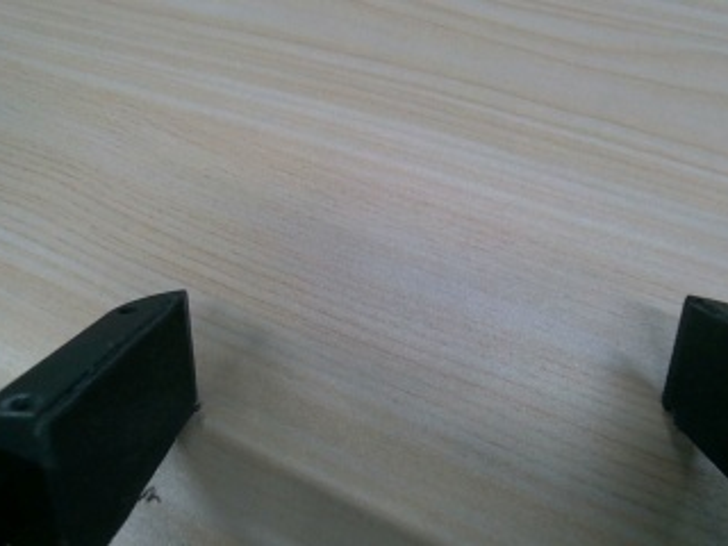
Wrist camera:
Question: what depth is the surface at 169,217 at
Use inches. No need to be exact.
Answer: 5 inches

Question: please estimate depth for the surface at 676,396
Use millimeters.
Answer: 88 millimeters

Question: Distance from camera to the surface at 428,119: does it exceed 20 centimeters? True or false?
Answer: false

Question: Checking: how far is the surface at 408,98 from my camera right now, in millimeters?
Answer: 134 millimeters

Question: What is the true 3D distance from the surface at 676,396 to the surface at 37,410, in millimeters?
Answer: 98 millimeters

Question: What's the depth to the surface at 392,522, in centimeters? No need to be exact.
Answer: 9 centimeters

